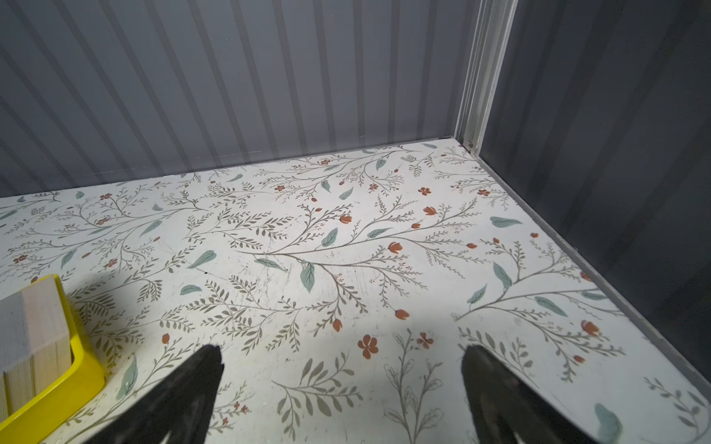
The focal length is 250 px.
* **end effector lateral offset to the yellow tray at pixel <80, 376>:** left by 19 cm
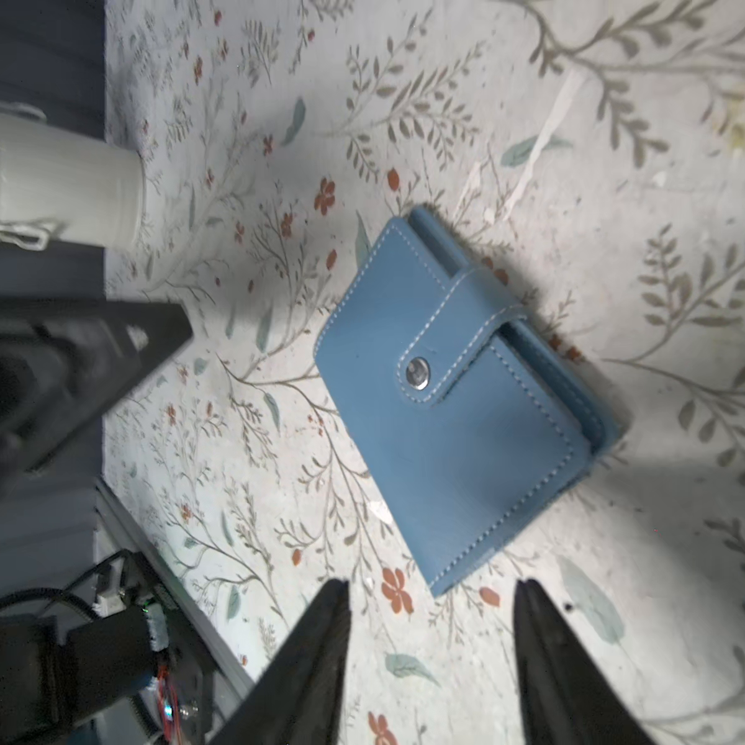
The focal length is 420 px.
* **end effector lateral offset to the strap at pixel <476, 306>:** right by 1 cm
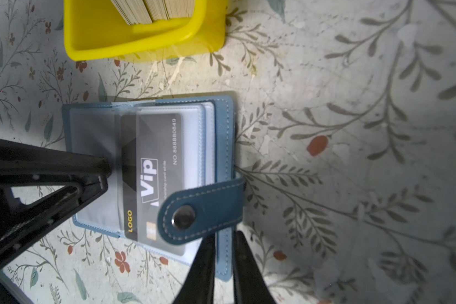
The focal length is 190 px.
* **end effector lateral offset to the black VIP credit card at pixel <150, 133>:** left by 5 cm
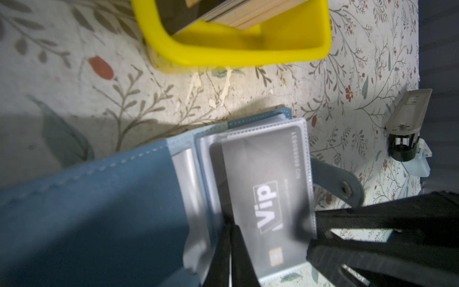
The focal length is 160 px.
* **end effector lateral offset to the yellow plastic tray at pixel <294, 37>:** right by 4 cm
